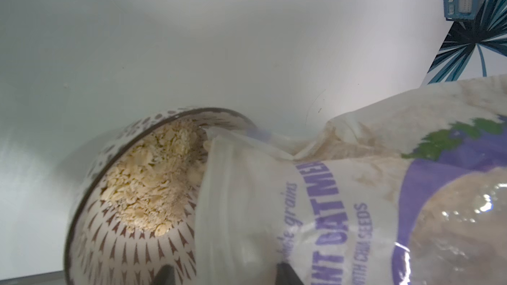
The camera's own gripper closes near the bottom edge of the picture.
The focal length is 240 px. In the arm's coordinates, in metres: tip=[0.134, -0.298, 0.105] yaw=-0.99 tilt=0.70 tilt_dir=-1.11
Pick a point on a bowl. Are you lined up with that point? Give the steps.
Bowl: pixel (113, 258)
Going straight down, the gripper lands at: (144, 175)
Gap right in the image: about -0.030 m
Gap up in the image: about -0.033 m
Image right, in the arm's axes = (cos(yaw), sin(yaw)) = (cos(-0.99), sin(-0.99)) = (0.549, -0.836)
Image up, in the arm's axes = (-sin(yaw), cos(yaw)) = (0.836, 0.549)
Move = gap right * image right + gap up * image up = -0.030 * (0.549, -0.836) + (-0.033) * (0.836, 0.549) = (-0.044, 0.007) m
Target = tip + move = (0.134, -0.298) + (-0.044, 0.007) = (0.090, -0.291) m
Length of the move = sqrt((-0.044)^2 + 0.007^2) = 0.045 m
Lined up (within 0.02 m)? 0.045 >= 0.02, so no
